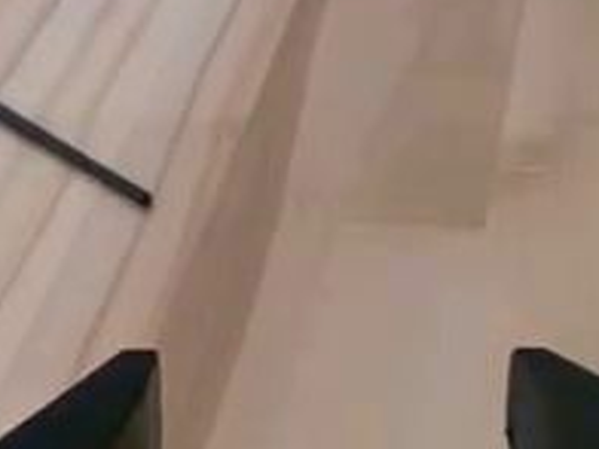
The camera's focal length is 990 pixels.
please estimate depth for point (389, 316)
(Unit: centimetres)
29.4
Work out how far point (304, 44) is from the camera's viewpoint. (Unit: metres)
0.386
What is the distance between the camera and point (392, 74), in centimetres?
36.5
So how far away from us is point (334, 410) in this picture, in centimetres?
27.6
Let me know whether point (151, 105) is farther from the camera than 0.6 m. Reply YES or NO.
NO
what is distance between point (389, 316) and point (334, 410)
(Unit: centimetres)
3.5
